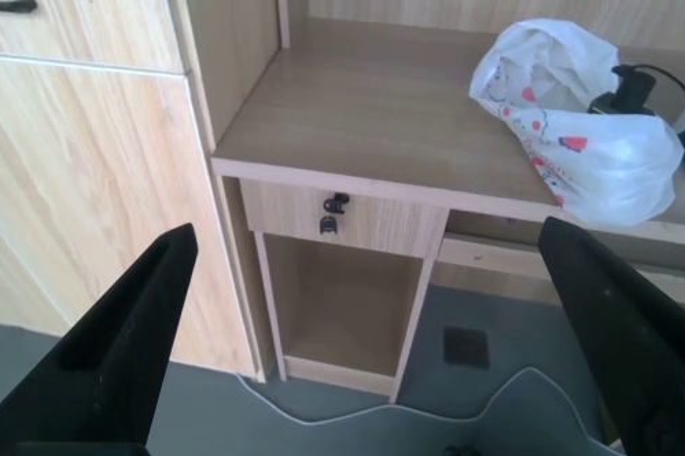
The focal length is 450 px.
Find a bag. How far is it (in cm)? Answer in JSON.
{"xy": [606, 157], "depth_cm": 46.5}
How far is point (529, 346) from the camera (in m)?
1.13
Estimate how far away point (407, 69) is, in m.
0.72
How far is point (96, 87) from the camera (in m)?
0.53
